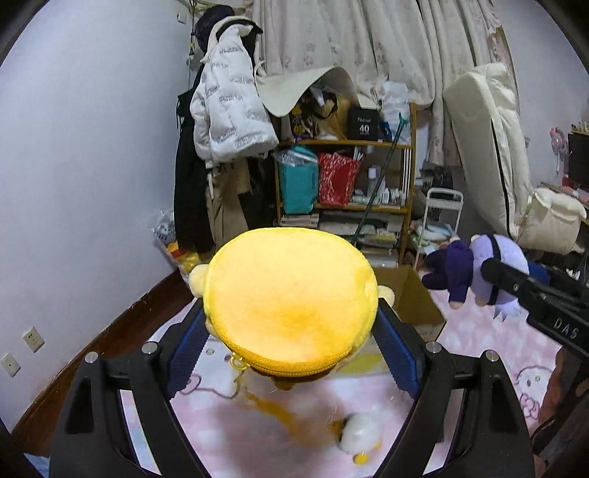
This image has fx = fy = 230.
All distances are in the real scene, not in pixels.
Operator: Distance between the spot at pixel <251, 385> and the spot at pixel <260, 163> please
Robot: 45.6 in.
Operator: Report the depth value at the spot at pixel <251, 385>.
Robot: 11.1 in.
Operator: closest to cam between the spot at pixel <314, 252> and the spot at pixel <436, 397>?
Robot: The spot at pixel <436, 397>.
